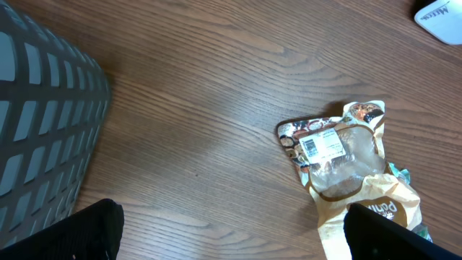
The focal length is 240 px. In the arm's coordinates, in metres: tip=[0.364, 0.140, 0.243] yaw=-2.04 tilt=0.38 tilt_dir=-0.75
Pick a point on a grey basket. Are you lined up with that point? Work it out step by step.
Grey basket: pixel (55, 91)
Going straight down, the gripper lands at: (212, 137)
Gap right in the image ~ -0.120 m
Gap up in the image ~ 0.053 m
Image right, in the arm's axes = (cos(yaw), sin(yaw)) = (cos(-2.04), sin(-2.04)) = (-0.452, -0.892)
Image up, in the arm's axes = (-sin(yaw), cos(yaw)) = (0.892, -0.452)
Move = gap right * image right + gap up * image up = -0.120 * (-0.452, -0.892) + 0.053 * (0.892, -0.452) = (0.102, 0.083) m
New position = tip + move = (0.364, 0.140) + (0.102, 0.083) = (0.466, 0.223) m
Distance to move = sqrt(0.102**2 + 0.083**2) = 0.132 m
Lined up (within 0.02 m)? 0.132 >= 0.02, so no
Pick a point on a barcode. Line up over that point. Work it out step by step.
Barcode: pixel (310, 146)
Going straight down, the gripper lands at: (212, 137)
Gap right in the image ~ 0.133 m
Gap up in the image ~ -0.009 m
Image right, in the arm's axes = (cos(yaw), sin(yaw)) = (cos(-2.04), sin(-2.04)) = (-0.452, -0.892)
Image up, in the arm's axes = (-sin(yaw), cos(yaw)) = (0.892, -0.452)
Move = gap right * image right + gap up * image up = 0.133 * (-0.452, -0.892) + (-0.009) * (0.892, -0.452) = (-0.068, -0.115) m
New position = tip + move = (0.364, 0.140) + (-0.068, -0.115) = (0.296, 0.025) m
Distance to move = sqrt((-0.068)**2 + (-0.115)**2) = 0.134 m
Lined up already (within 0.02 m)? 0.134 >= 0.02, so no
